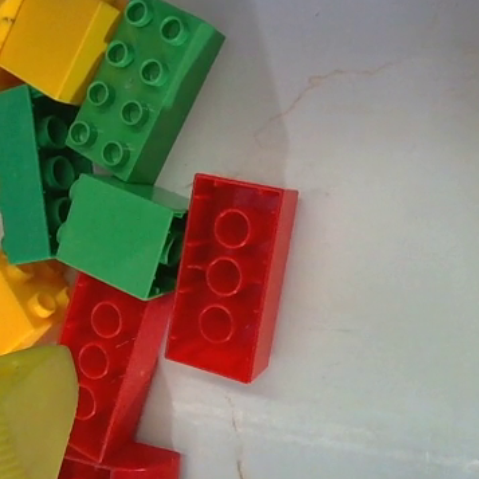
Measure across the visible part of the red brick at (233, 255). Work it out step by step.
Physical size ≈ 6.3 cm
Endpoints: (213, 372), (247, 183)
Size in pixels = √((247 − 213)² + (372 − 183)²) = 192 px
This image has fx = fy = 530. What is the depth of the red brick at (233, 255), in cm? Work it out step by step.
Distance from the camera = focal length × physical size ÷ size in pixels = 530 × 6.3 ÷ 192 = 17.4 cm
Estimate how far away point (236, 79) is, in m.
0.197
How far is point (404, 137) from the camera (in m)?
0.178
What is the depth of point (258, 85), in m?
0.194
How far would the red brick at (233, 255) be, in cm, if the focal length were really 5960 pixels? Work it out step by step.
Distance from the camera = focal length × physical size ÷ size in pixels = 5960 × 6.3 ÷ 192 = 195.6 cm
